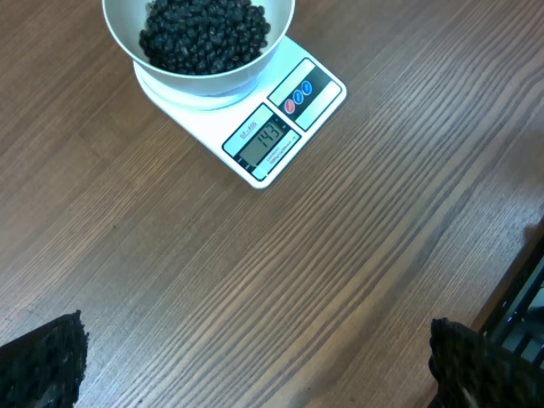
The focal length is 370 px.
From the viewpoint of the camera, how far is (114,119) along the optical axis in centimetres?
39.9

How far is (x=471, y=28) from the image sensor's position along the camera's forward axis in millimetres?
454

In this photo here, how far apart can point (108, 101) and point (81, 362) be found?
0.37 m

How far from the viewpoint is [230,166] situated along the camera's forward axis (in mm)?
376

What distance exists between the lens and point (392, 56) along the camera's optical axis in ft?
1.44

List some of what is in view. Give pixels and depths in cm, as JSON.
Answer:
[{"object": "scale", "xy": [265, 138], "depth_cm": 38.6}]

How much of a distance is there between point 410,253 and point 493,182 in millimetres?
128

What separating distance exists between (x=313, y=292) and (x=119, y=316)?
0.19 m

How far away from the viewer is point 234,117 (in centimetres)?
38.3

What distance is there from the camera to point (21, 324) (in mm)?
350

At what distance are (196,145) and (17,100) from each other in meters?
0.20

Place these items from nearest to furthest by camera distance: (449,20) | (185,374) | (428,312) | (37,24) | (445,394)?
(445,394) < (185,374) < (428,312) < (37,24) < (449,20)

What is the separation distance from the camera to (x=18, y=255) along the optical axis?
363 mm

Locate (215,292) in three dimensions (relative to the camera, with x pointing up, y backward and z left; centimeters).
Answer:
(-8.8, -36.9, 5.6)

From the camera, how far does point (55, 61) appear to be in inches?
16.07

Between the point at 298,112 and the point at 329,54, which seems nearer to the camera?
the point at 298,112

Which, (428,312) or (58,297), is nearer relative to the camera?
(58,297)

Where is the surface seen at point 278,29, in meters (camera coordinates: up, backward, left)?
(0.165, -0.350, -0.006)
